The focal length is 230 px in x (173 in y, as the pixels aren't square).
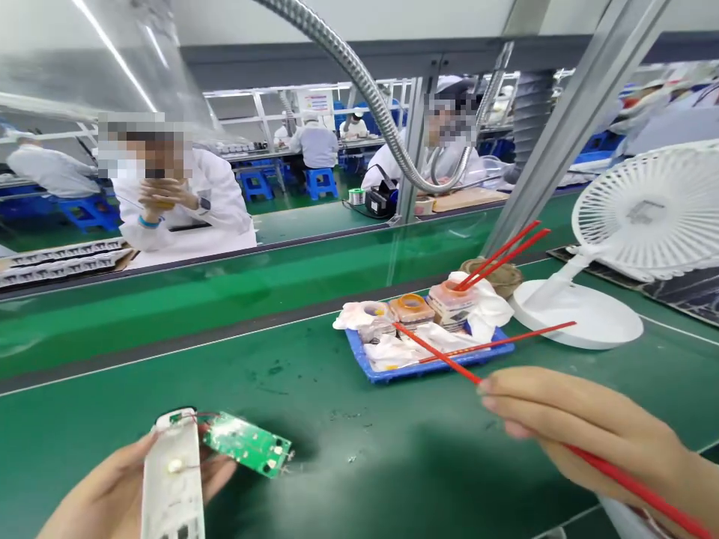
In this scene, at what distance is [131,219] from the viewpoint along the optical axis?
1.995 ft

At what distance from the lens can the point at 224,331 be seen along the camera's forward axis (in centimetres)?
41.9

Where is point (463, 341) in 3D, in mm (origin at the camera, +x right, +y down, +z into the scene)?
(146, 137, 354)

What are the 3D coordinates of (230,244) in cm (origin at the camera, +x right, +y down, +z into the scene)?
(-40.8, -10.5, 68.7)

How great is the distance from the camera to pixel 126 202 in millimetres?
616

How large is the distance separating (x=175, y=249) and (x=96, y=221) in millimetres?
3781

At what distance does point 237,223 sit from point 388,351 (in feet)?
2.236

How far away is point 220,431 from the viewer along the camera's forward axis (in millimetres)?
199

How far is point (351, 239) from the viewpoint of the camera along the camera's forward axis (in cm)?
95.6

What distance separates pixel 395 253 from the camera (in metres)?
0.932

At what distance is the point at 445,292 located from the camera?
0.348 metres

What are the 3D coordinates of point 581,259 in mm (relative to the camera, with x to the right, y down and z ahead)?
(281, -18, 336)

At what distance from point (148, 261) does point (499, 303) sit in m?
0.882

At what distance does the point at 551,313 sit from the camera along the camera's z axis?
0.416 metres

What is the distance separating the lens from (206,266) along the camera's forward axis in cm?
80.4
